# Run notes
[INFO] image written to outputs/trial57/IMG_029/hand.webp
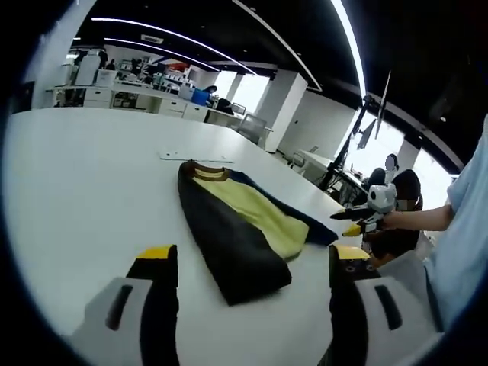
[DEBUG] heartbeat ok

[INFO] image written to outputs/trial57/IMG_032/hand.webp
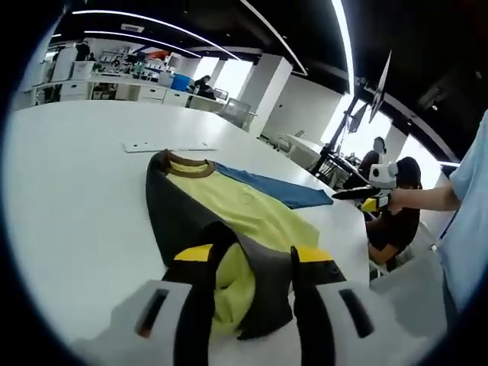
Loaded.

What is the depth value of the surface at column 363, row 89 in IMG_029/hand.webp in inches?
92 inches

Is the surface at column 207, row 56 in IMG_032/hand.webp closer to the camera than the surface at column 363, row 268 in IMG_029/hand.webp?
no

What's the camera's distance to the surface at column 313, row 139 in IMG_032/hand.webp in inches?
176 inches

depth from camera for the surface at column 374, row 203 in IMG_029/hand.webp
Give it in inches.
13 inches

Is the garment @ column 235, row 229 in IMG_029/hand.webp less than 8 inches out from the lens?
no

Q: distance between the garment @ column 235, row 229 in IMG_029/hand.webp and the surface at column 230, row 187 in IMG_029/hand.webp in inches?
7 inches

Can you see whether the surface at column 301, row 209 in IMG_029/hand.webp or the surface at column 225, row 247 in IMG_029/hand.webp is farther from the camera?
the surface at column 301, row 209 in IMG_029/hand.webp

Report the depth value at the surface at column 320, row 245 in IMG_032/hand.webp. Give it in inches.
12 inches

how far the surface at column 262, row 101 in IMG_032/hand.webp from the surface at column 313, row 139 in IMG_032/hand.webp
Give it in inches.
73 inches

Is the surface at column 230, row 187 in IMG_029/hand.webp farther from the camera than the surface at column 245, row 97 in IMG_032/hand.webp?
no

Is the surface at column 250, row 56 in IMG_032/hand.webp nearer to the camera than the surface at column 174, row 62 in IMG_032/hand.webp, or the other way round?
the surface at column 174, row 62 in IMG_032/hand.webp

